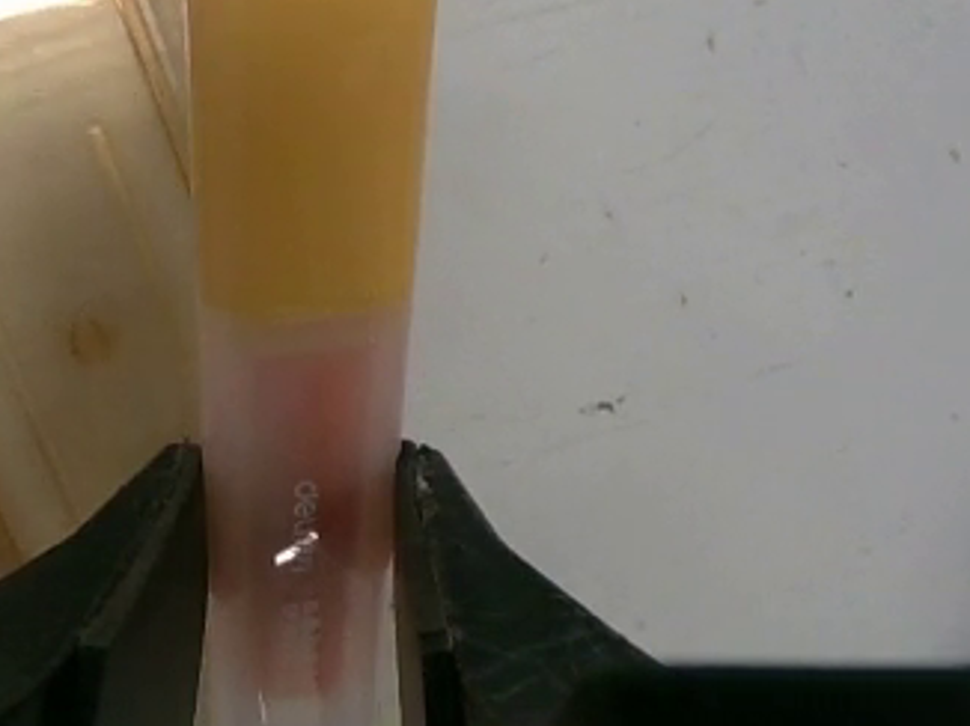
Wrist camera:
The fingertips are 9.2 cm off the work surface.
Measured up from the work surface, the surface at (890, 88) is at 0.0 cm.
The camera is 23.0 cm above the work surface.
